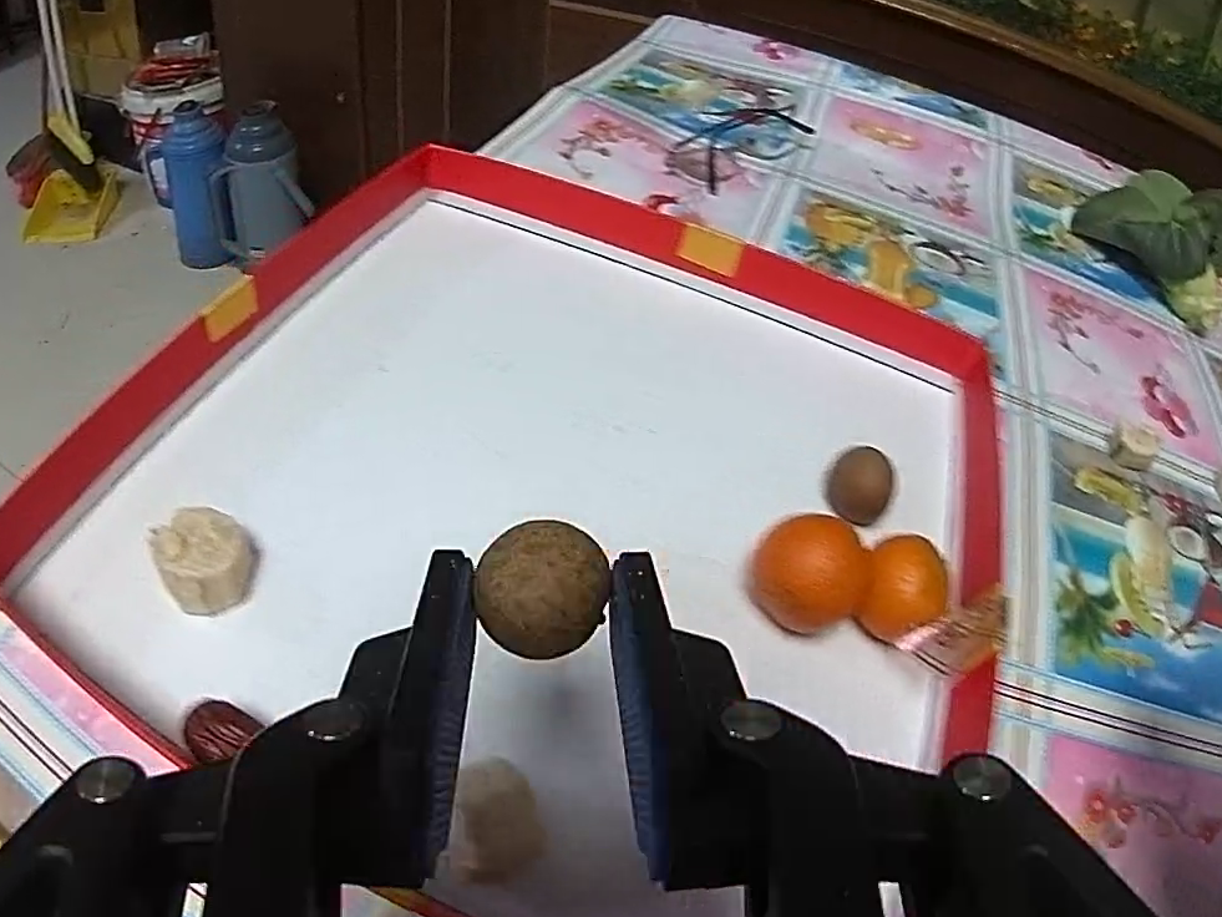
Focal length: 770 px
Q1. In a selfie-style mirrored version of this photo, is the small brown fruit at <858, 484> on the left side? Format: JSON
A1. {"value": "yes"}

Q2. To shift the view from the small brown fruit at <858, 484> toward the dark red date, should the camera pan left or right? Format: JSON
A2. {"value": "left"}

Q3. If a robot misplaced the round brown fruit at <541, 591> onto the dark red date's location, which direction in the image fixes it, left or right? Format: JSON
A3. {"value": "right"}

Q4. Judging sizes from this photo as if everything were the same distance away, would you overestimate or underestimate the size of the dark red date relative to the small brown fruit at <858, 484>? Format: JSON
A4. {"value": "overestimate"}

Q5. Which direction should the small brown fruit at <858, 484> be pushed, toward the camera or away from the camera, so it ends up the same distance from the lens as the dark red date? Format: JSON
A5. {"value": "toward the camera"}

